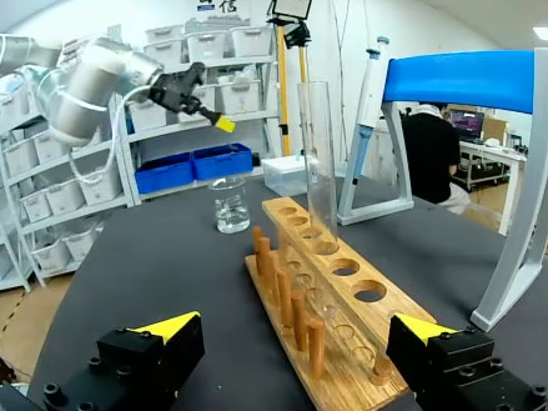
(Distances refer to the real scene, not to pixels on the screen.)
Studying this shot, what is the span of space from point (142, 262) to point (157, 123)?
1.57 metres

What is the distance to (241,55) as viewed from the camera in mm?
1662

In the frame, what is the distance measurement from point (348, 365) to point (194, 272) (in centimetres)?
24.3

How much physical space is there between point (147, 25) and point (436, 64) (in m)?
2.48

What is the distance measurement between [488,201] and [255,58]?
2.79 metres

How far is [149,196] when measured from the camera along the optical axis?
1.73 m

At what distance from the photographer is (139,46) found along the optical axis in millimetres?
1803

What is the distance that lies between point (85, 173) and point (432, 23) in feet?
14.68

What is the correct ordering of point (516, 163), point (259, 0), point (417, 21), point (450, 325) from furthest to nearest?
1. point (417, 21)
2. point (259, 0)
3. point (516, 163)
4. point (450, 325)

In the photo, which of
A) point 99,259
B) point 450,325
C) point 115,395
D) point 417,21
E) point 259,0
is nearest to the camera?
point 115,395

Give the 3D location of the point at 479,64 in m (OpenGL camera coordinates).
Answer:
(0.209, 0.155, -0.183)

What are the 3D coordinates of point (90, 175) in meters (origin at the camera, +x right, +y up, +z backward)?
(-1.301, 0.233, -1.525)

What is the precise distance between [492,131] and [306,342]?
11.438ft

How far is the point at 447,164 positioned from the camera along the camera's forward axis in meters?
1.34

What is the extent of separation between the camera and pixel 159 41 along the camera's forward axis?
1.50 m

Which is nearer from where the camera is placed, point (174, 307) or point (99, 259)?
point (174, 307)

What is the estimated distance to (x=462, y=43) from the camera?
9.021 ft

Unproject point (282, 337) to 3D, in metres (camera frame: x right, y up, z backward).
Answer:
(0.006, -0.114, -0.208)

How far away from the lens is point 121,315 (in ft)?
0.87

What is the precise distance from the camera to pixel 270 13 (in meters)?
1.41

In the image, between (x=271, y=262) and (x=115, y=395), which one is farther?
(x=271, y=262)

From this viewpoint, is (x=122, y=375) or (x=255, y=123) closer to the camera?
(x=122, y=375)

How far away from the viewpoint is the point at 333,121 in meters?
2.58
